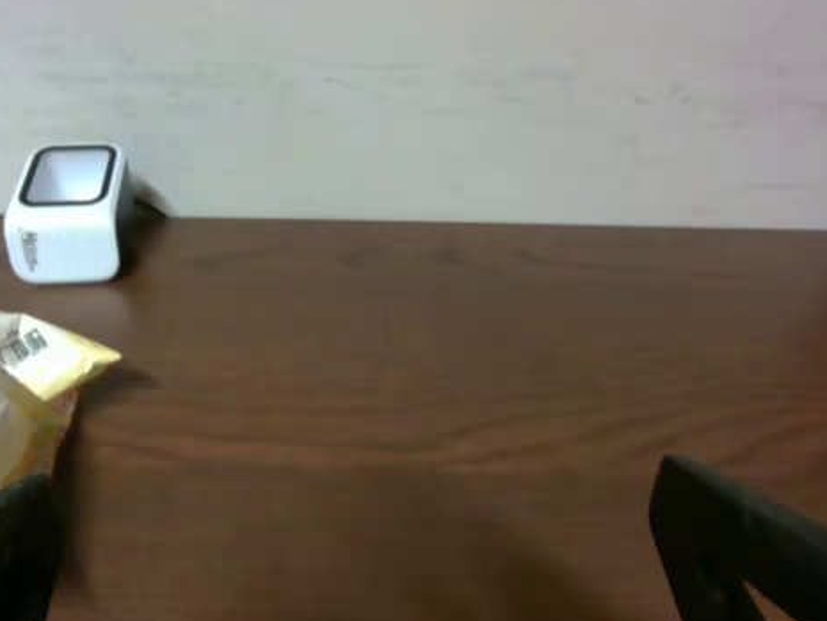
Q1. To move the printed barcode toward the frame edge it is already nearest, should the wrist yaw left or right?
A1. Right

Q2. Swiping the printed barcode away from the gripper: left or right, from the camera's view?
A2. Left

